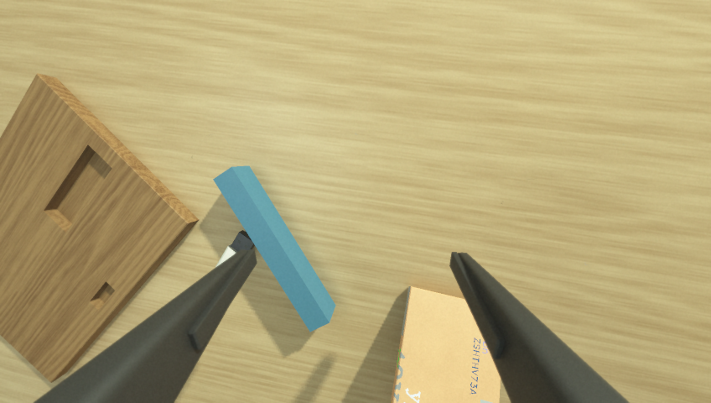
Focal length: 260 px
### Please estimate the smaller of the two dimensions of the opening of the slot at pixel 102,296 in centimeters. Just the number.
0.9

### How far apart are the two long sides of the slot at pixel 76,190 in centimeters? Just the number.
2.1

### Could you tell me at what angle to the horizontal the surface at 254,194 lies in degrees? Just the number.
89

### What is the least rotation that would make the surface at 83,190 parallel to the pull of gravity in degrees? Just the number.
90

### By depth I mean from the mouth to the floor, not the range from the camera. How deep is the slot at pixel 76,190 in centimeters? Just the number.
0.7

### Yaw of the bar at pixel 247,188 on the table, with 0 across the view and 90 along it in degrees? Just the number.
59

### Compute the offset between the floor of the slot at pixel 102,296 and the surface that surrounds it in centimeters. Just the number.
0.6

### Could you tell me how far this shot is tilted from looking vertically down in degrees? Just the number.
12

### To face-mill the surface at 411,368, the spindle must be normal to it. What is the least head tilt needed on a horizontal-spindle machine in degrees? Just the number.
61

